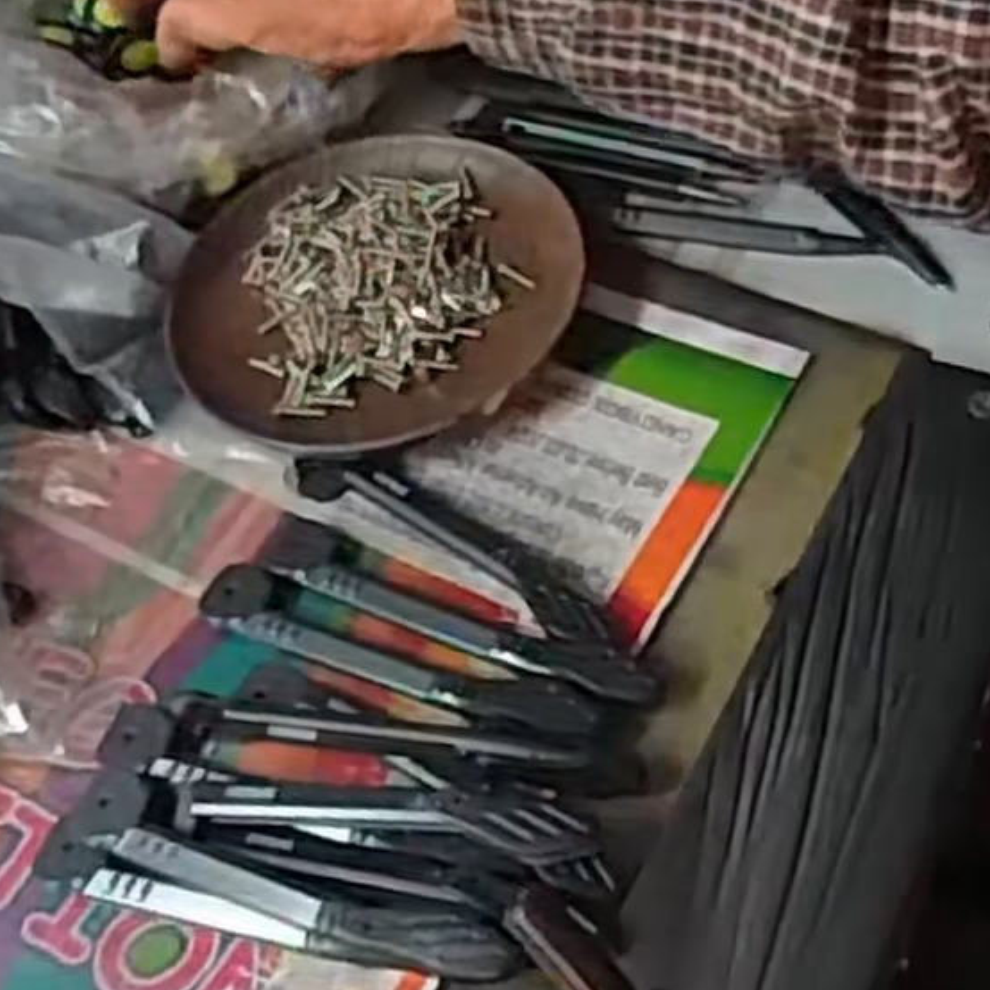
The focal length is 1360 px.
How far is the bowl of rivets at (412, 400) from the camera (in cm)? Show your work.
Endpoints: (171, 295), (581, 295)
Physical size ~ 11.6 cm
Size in the image = 581 - 171 = 410 px
Depth = focal length * physical size / size in the image = 1360 * 11.6 / 410 = 38.5 cm
